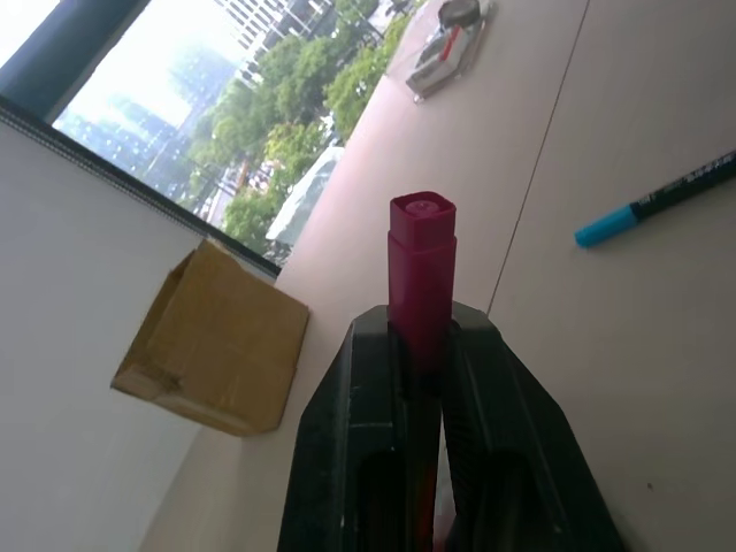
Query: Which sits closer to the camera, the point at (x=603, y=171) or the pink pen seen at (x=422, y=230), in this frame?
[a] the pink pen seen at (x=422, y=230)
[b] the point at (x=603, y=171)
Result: [a] the pink pen seen at (x=422, y=230)
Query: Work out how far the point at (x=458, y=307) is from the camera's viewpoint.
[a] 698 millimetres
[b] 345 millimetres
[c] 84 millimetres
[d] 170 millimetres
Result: [c] 84 millimetres
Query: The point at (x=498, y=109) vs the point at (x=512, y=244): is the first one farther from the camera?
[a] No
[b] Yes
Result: [b] Yes
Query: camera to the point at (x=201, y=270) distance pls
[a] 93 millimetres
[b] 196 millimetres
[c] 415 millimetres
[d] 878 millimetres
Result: [c] 415 millimetres
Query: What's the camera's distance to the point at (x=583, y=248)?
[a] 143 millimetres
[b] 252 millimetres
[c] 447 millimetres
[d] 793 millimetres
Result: [b] 252 millimetres
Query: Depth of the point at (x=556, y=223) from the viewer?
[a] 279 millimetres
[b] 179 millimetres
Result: [a] 279 millimetres
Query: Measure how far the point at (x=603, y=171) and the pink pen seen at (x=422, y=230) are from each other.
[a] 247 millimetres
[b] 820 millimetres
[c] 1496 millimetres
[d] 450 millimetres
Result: [a] 247 millimetres
